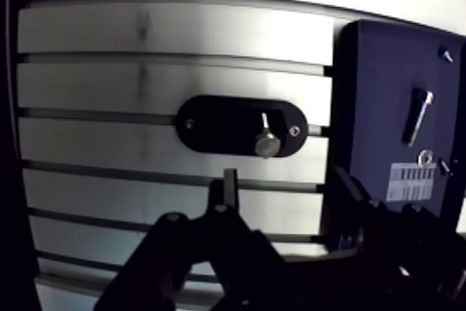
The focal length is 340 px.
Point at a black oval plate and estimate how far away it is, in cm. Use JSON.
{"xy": [204, 123], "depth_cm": 26.1}
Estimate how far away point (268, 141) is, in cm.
22.3
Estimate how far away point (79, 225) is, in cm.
29.9
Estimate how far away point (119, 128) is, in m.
0.28
